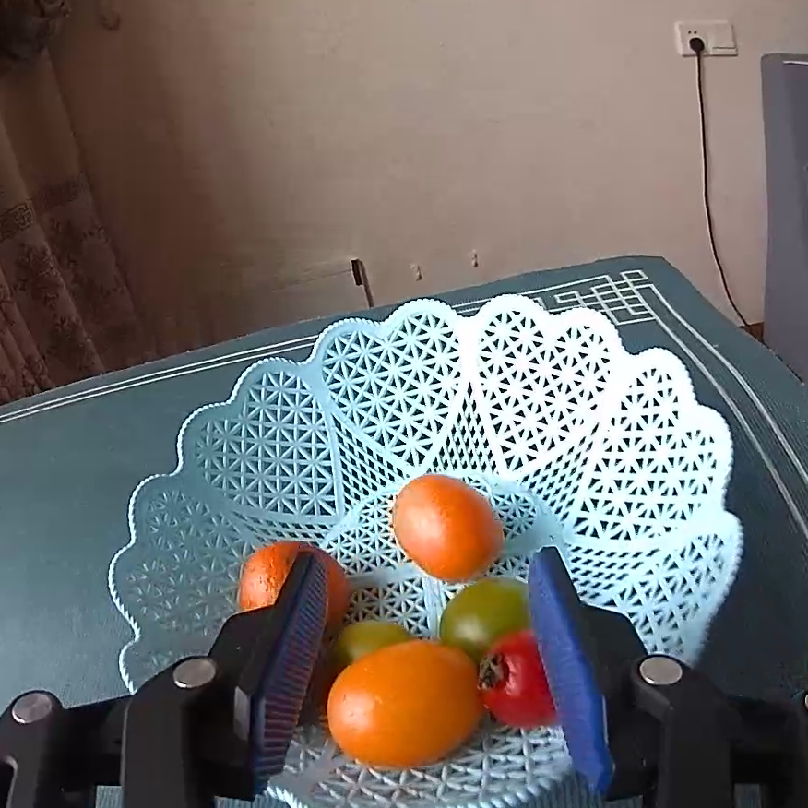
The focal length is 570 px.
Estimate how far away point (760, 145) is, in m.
1.213
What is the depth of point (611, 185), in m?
1.280
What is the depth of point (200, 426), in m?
0.235
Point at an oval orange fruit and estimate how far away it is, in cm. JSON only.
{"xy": [447, 528], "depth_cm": 19.1}
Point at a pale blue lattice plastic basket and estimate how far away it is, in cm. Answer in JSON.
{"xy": [526, 383], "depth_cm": 24.9}
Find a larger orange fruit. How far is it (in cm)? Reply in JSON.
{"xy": [406, 703], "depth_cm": 13.4}
